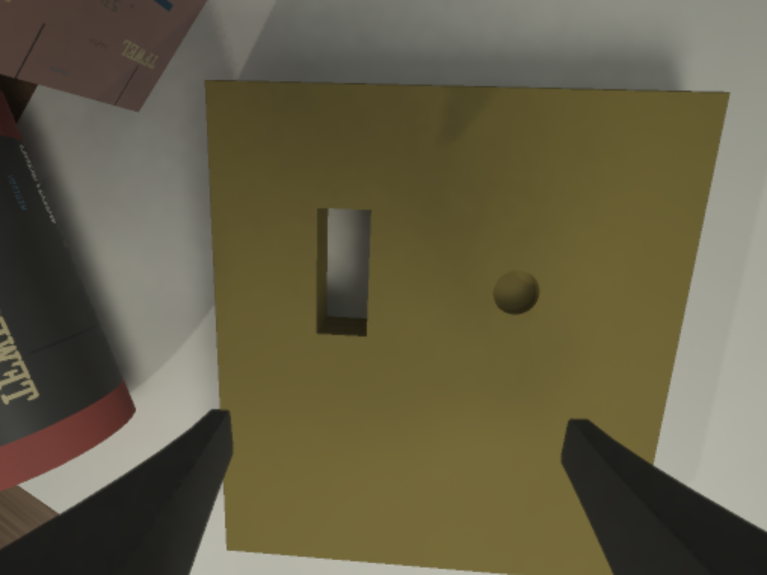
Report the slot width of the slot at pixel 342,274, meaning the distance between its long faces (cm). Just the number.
2
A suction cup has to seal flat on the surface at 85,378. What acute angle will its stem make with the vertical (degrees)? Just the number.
79
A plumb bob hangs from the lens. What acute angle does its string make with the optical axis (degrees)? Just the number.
12
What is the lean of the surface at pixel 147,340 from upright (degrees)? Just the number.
90
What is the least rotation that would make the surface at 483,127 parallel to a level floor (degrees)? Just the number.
0
